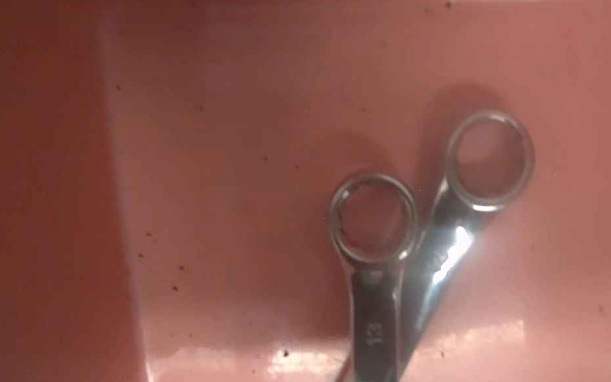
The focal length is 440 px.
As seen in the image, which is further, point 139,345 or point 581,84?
point 139,345

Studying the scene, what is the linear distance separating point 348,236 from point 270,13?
0.181ft

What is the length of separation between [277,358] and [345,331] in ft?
0.067

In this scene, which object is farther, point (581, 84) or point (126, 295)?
point (126, 295)

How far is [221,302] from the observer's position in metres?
0.126

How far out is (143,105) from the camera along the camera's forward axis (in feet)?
0.385

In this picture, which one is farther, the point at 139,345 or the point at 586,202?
the point at 139,345

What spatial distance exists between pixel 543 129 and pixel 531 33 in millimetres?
23

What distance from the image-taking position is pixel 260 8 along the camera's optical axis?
4.23 inches

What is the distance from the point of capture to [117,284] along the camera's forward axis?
12.2cm

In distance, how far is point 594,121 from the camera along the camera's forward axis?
0.102m

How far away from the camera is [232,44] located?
11.1 centimetres

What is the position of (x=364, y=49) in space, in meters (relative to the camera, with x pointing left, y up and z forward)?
(-0.015, 0.033, 0.106)

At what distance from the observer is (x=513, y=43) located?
0.101 metres

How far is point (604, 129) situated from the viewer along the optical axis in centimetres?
10.2

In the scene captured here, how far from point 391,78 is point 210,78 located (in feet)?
0.146

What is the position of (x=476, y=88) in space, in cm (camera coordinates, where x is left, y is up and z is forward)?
(-4.3, 2.4, 10.4)
